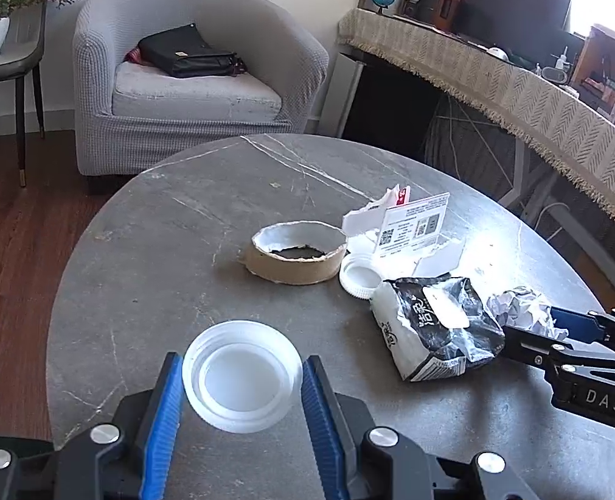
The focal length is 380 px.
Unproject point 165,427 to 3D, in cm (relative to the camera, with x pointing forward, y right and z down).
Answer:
(8.1, -3.5, 4.5)

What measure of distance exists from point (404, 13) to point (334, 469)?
75.55 inches

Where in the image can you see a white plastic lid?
(241, 376)

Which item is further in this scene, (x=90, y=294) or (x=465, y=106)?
(x=465, y=106)

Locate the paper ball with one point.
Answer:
[521,305]

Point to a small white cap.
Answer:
(360, 281)

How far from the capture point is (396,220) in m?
0.227

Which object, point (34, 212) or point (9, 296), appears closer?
point (9, 296)

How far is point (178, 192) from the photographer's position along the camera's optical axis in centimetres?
24.4

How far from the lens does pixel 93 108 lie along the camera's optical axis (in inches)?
31.04

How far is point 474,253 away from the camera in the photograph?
302 millimetres

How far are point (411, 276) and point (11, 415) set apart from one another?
0.705 metres

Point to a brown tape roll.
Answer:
(299, 259)

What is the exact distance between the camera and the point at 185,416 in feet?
0.429

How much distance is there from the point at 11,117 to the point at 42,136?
185 mm

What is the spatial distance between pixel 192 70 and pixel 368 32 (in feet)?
2.661

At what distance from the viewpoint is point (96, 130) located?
83.0 cm

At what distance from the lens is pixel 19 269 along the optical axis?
725 mm

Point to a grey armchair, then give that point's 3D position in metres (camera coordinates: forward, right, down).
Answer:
(184,79), at (0.964, -0.339, -0.502)

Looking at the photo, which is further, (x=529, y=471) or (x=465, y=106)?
(x=465, y=106)

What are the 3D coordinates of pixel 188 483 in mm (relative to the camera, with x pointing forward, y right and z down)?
(110, -39, 84)

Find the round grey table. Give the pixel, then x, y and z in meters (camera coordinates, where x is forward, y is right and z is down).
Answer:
(184, 256), at (0.199, -0.068, 0.003)

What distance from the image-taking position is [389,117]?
1.581 metres
